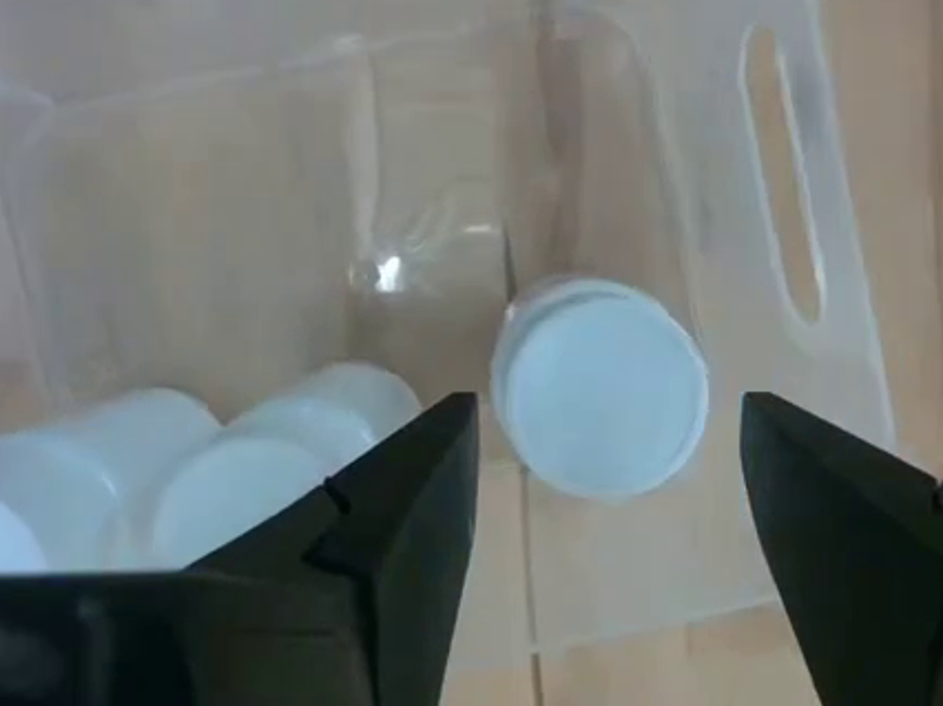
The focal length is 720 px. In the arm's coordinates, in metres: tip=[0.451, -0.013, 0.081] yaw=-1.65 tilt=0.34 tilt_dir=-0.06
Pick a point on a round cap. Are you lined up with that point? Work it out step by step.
Round cap: at (598, 379)
Spot straight below the gripper: (618, 418)
Error right in the image ≈ -0.004 m
Error up in the image ≈ 0.007 m
Image right, in the arm's axes = (cos(yaw), sin(yaw)) = (cos(-1.65), sin(-1.65)) = (-0.079, -0.997)
Image up, in the arm's axes = (-sin(yaw), cos(yaw)) = (0.997, -0.079)
Move = error right × image right + error up × image up = -0.004 × (-0.079, -0.997) + 0.007 × (0.997, -0.079) = (0.007, 0.003) m
New position = tip + move = (0.451, -0.013) + (0.007, 0.003) = (0.458, -0.010) m
Distance to move = √(0.007² + 0.003²) = 0.008 m
Lined up (within 0.02 m)? 0.008 < 0.02, so yes
